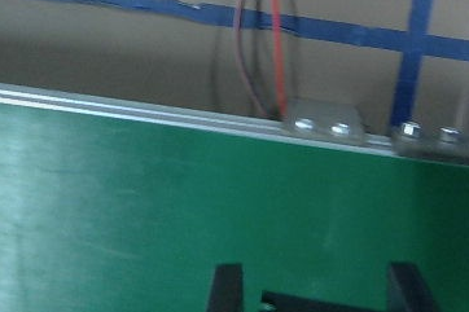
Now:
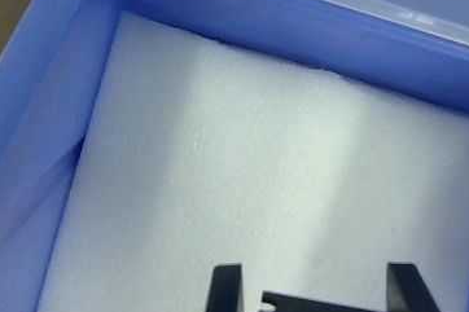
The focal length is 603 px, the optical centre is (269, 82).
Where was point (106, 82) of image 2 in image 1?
out of view
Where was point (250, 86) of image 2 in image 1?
out of view
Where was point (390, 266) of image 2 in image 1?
on the gripper
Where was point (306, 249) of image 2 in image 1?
out of view
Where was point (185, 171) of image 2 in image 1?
out of view
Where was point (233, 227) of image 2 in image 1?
out of view
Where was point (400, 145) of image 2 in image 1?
out of view
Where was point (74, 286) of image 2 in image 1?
out of view
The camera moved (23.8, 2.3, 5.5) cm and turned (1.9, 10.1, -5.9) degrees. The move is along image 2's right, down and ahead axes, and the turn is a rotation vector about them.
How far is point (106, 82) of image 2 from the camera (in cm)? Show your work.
Match in image 1: out of view, so can't triangulate
Estimated depth ≈ 23.0 cm
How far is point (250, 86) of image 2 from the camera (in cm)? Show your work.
Match in image 1: out of view, so can't triangulate
Estimated depth ≈ 23.8 cm
